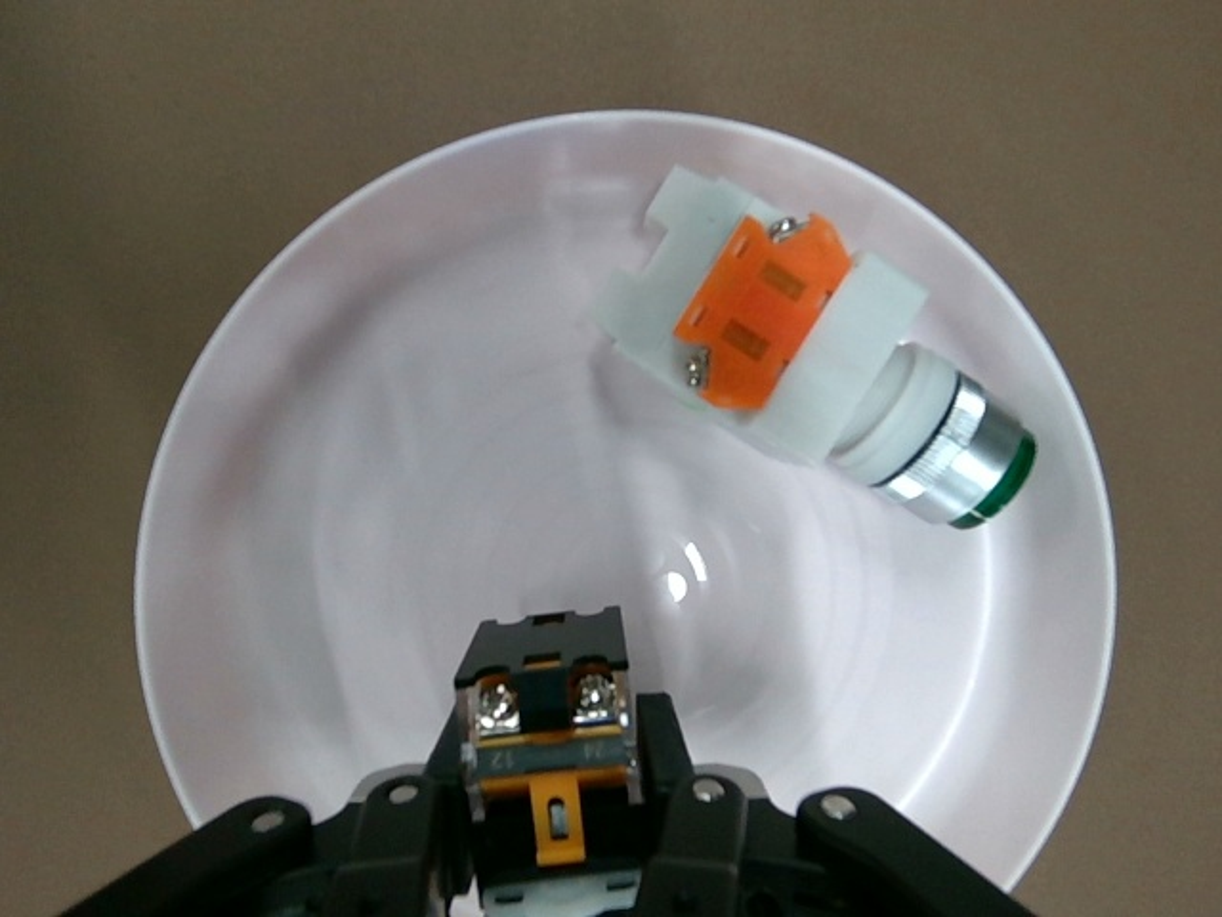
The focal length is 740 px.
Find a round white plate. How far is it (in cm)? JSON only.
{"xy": [413, 449], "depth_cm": 15.0}
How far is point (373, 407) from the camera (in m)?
0.15
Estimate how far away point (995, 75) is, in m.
0.15
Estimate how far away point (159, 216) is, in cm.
14.8
